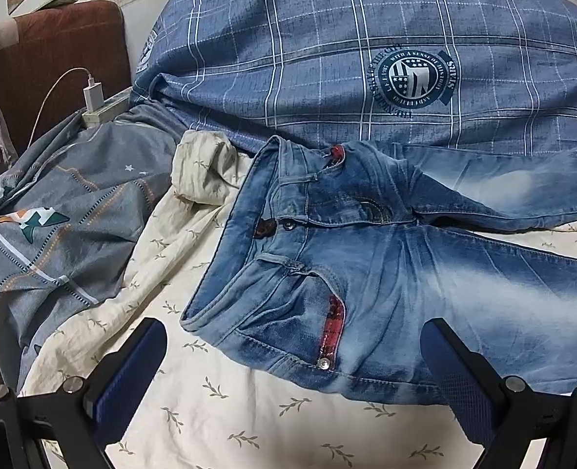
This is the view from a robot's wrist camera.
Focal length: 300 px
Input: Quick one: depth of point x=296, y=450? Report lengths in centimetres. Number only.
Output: 17.9
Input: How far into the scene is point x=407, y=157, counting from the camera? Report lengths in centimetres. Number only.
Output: 44.4
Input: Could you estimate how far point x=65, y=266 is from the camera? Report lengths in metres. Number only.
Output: 0.272
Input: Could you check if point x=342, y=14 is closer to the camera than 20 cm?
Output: no
